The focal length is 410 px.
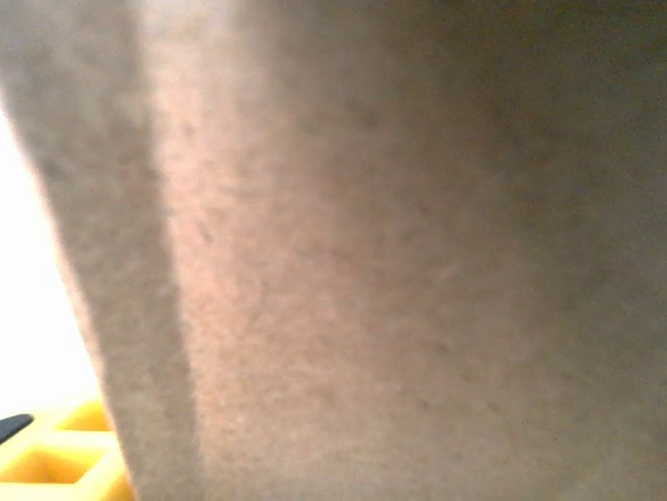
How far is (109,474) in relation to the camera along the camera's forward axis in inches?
1.76

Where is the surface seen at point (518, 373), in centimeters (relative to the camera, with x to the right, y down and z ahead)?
(0.7, 0.5, 1.6)

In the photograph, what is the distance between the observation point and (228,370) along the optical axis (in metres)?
0.017

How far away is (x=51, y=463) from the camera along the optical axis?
5.1 centimetres

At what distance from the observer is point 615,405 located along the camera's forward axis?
0.63 inches

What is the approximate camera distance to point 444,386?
1.7 cm

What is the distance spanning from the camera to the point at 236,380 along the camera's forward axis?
0.018 meters

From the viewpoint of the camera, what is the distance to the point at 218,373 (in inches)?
0.69

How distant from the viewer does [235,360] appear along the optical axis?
17 millimetres

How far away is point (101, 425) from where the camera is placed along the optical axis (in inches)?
2.61
